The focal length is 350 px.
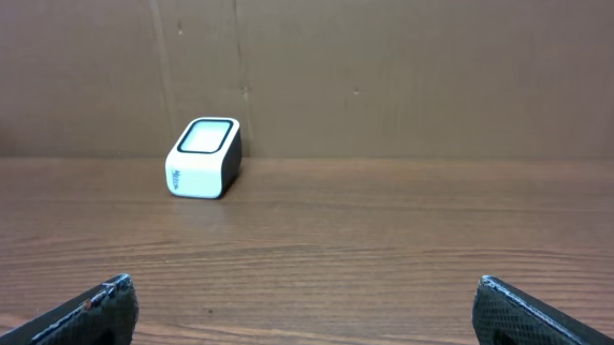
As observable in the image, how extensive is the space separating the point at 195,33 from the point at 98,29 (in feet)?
0.57

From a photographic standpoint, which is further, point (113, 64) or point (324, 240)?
point (113, 64)

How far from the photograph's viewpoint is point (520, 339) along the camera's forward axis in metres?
0.08

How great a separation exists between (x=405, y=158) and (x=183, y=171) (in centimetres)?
38.2

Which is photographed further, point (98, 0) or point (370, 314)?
point (98, 0)

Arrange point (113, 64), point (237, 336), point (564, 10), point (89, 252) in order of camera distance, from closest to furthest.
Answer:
1. point (237, 336)
2. point (89, 252)
3. point (564, 10)
4. point (113, 64)

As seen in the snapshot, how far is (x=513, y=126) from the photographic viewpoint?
594 mm

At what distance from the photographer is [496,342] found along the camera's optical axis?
0.281 feet

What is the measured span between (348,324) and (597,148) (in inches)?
22.60

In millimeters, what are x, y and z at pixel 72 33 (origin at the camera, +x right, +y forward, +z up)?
(-409, 593, 243)

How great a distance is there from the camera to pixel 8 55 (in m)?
0.62

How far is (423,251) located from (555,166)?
356mm

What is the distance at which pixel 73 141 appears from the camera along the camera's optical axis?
2.247 feet

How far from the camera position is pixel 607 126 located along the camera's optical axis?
0.58m

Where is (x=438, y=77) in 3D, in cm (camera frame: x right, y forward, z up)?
(21.6, 57.1, 15.7)

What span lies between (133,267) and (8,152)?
0.56 meters

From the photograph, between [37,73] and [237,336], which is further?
[37,73]

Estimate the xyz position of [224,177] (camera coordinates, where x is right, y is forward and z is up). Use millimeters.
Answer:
(-122, 516, -7)

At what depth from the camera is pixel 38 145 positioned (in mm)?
696

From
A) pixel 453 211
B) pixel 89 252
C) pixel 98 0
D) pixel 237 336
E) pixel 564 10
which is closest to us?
pixel 237 336

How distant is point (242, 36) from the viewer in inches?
22.50

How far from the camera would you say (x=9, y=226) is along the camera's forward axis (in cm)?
46.9
